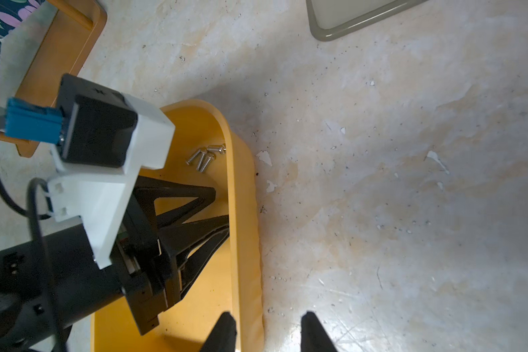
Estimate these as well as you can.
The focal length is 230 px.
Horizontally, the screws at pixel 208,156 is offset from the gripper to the left.
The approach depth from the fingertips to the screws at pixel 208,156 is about eighteen centimetres.
